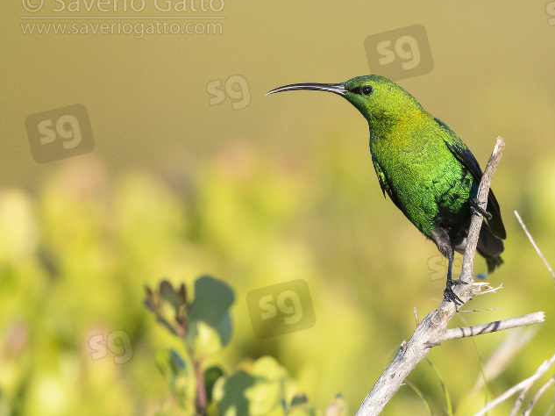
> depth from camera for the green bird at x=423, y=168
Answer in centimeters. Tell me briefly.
Along the camera's viewing axis, the green bird at x=423, y=168 is 38.7 centimeters out.
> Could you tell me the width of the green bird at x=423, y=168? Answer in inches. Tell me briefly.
Width-wise, the green bird at x=423, y=168 comes in at 1.5 inches.
